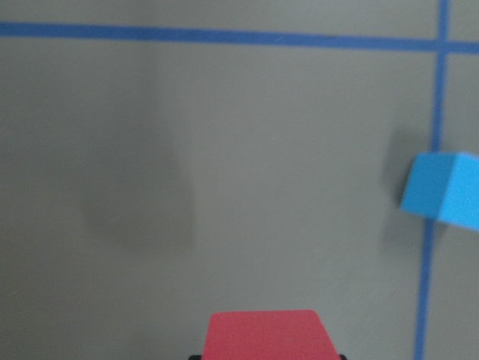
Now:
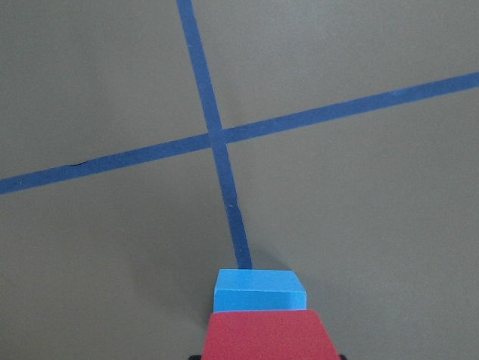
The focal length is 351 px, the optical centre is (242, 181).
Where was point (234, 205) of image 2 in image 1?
[438, 105]
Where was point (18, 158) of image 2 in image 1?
[279, 18]
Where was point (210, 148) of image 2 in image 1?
[433, 54]
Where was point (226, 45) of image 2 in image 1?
out of view
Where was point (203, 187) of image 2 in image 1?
[419, 84]
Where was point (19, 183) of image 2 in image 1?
[275, 40]
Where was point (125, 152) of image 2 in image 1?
[368, 39]
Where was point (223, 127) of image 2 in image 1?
[449, 38]
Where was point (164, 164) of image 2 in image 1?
[395, 57]
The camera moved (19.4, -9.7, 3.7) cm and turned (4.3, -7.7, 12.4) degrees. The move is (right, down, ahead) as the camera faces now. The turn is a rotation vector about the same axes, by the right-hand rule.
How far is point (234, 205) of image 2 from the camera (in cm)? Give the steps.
Match in image 1: (438, 105)
Lens distortion: small
Without the rotation = (438, 105) rotated by (-4.3, 7.7, -12.4) degrees = (480, 79)
Disparity in x = 480 - 234 = 246 px
Pixels from centre = 480 - 242 = 238 px
Depth = (focal length * move right - pixels from centre * move ahead) / disparity = (351 * 19.4 - 238 * 3.7) / 246 = (6809.4 - 880.6) / 246 = 5928.8 / 246 = 24.1 cm
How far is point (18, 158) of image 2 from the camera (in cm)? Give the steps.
Match in image 1: (279, 18)
Lens distortion: small
Without the rotation = (279, 18) rotated by (-4.3, 7.7, -12.4) degrees = (292, 37)
Disparity in x = 292 - 18 = 274 px
Pixels from centre = 292 - 242 = 50 px
Depth = (focal length * move right - pixels from centre * move ahead) / disparity = (351 * 19.4 - 50 * 3.7) / 274 = (6809.4 - 185) / 274 = 6624.4 / 274 = 24.2 cm
